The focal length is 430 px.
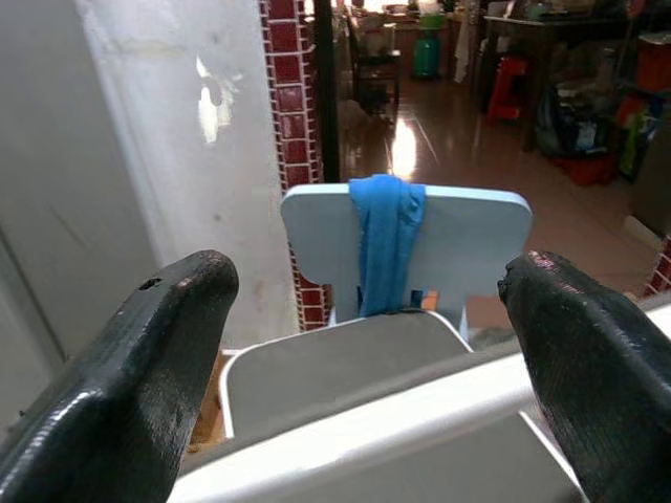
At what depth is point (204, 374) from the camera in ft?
0.277

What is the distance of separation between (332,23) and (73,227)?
0.583m

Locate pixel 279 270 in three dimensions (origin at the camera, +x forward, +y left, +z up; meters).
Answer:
(1.001, 0.132, -0.059)

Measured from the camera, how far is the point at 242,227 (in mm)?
947

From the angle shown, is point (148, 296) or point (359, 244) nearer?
point (148, 296)

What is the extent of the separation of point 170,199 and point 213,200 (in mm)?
93

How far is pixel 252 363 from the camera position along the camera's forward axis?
1.911ft

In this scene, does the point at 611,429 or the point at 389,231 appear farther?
the point at 389,231

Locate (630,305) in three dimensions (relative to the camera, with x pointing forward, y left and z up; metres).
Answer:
(0.072, -0.050, -0.010)

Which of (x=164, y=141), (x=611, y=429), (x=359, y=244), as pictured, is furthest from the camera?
(x=164, y=141)

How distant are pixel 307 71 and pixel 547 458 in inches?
27.30

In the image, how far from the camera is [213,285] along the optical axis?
8.9 centimetres

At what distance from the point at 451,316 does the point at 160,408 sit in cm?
68.6

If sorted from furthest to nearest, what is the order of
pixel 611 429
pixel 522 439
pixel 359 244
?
1. pixel 359 244
2. pixel 522 439
3. pixel 611 429

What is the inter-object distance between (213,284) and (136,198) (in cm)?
92.8

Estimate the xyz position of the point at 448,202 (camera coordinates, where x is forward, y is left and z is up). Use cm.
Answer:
(56.8, -15.0, 5.7)

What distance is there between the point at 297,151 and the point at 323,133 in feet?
0.252

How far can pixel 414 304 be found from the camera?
688 mm

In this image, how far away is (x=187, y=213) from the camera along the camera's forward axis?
93.3 cm

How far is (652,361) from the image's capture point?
0.061 m

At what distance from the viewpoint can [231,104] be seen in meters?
0.817

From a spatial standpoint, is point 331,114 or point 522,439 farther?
point 331,114

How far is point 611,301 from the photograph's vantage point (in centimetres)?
7.2
